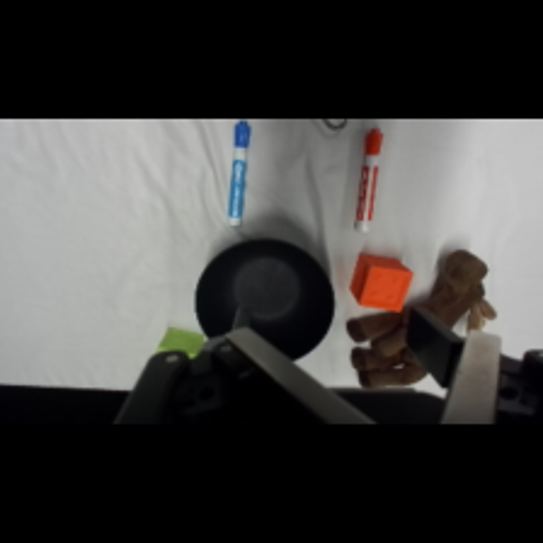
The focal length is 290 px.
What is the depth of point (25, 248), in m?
0.405
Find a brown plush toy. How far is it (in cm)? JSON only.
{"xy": [391, 343], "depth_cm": 42.0}
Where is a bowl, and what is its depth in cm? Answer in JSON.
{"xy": [265, 294], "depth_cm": 42.1}
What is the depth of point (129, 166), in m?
0.369
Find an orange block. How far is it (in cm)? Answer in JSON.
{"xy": [381, 282], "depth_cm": 36.9}
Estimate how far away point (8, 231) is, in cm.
39.7
